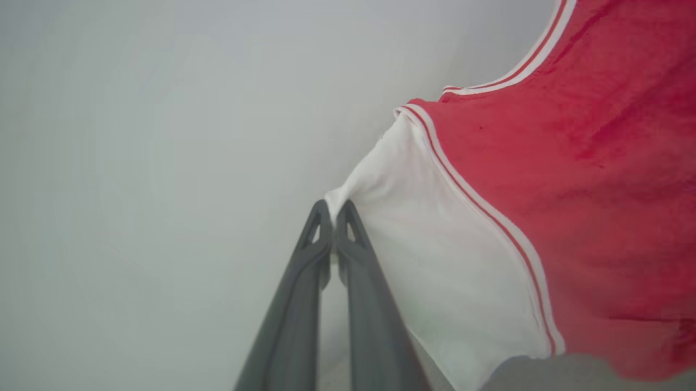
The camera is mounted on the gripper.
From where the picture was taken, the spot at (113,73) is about 0.263 meters away.
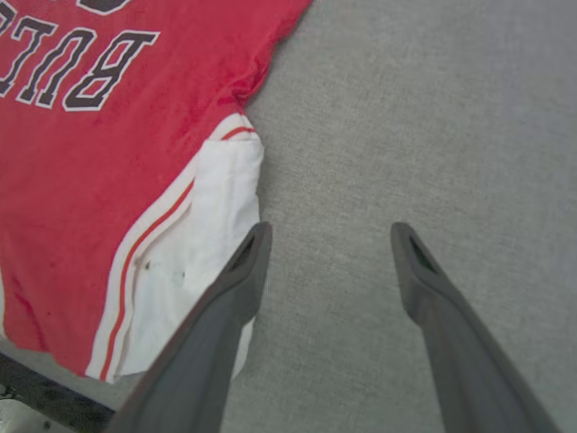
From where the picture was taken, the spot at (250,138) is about 0.164 meters away.
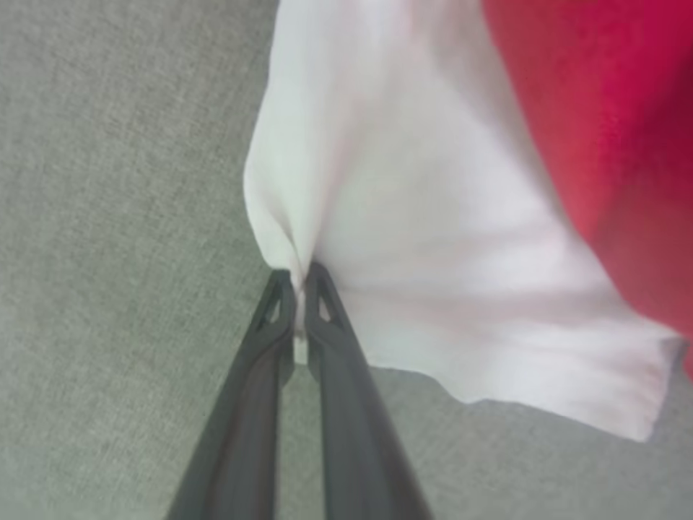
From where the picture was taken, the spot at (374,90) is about 0.092 meters away.
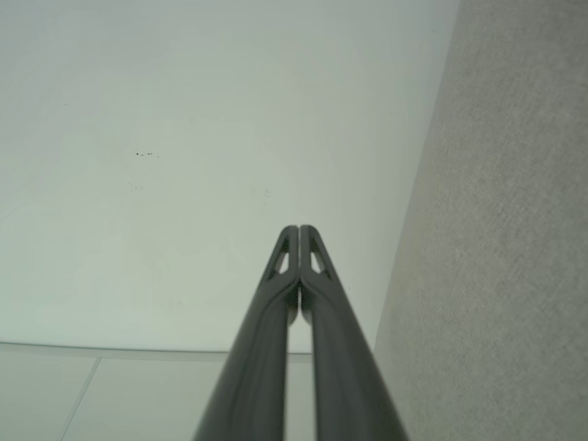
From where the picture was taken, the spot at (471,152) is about 0.239 meters away.
